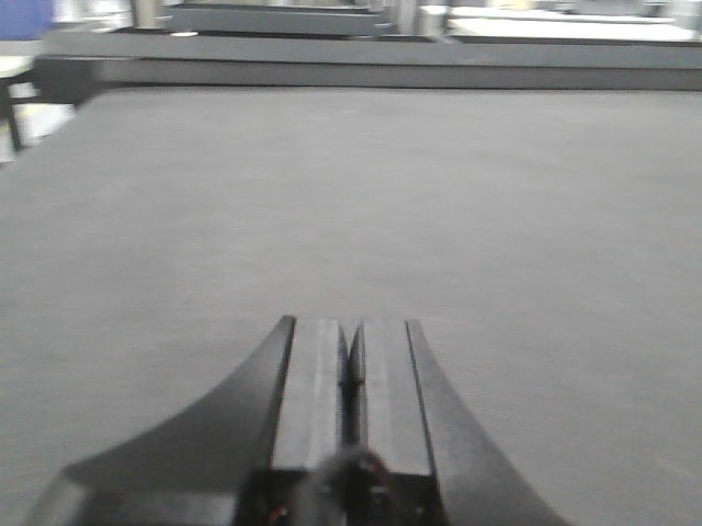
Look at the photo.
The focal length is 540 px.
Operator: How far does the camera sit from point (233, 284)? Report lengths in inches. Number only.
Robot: 14.8
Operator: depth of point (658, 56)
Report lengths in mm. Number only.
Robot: 935
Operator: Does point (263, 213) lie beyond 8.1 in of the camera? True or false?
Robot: True
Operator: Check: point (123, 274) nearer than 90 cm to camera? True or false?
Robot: True
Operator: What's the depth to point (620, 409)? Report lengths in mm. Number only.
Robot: 293
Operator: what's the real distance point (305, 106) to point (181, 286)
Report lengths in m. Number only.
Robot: 0.500
